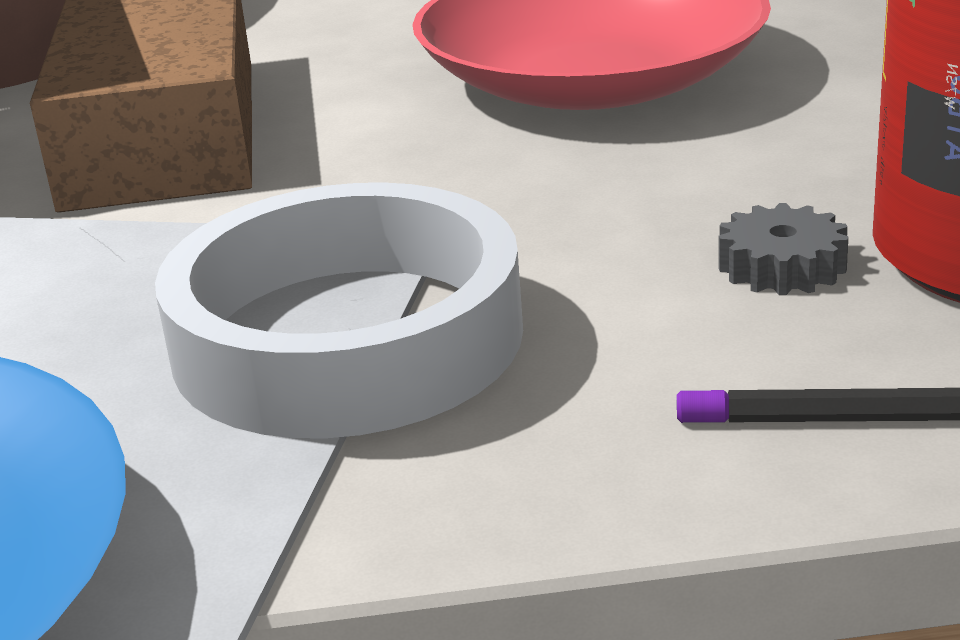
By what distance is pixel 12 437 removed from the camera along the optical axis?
1.138ft

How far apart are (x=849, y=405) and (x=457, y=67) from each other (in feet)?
0.712

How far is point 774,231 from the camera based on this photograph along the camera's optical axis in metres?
0.425

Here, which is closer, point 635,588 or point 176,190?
point 635,588

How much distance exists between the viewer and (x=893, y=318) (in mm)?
396

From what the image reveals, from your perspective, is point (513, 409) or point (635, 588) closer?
point (635, 588)

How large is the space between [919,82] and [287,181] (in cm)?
21.4

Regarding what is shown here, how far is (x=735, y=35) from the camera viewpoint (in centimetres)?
55.0

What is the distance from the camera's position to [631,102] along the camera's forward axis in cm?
51.9

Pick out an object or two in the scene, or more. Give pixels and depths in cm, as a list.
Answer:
- gear [783, 248]: 41.2 cm
- box [145, 102]: 47.9 cm

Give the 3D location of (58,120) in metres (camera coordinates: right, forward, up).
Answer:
(-0.133, 0.478, 0.063)

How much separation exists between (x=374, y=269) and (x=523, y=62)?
0.547 feet

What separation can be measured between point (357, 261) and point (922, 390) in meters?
0.164

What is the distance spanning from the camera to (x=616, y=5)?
597mm

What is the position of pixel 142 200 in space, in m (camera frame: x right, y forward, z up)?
(-0.110, 0.495, 0.039)

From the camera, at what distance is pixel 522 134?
52.2 cm

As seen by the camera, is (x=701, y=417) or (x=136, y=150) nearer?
(x=701, y=417)

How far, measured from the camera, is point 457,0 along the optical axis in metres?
0.582
